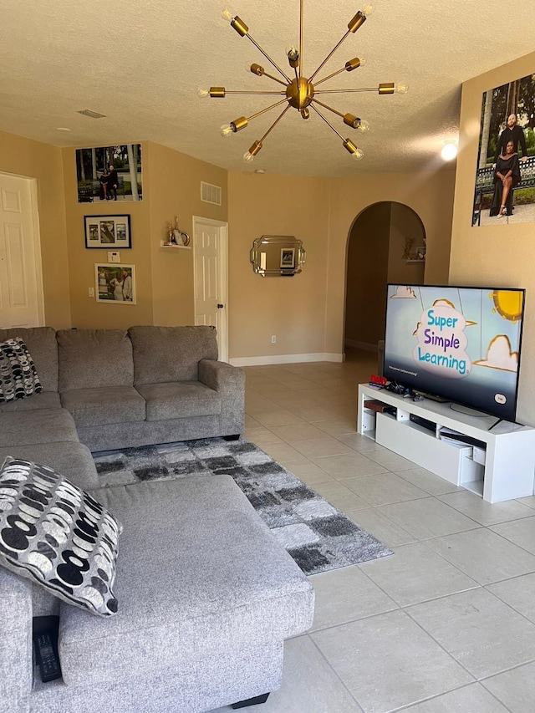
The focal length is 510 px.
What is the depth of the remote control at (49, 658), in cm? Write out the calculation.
Opposite edges: (43, 633), (51, 682)
Actual size parallel to the image plane ≈ 13.6 cm
Apparent size = √((51 - 43)² + (682 - 633)²) = 50 px
Distance from the camera = focal length · actual size / apparent size = 510 · 13.6 / 50 = 138.7 cm
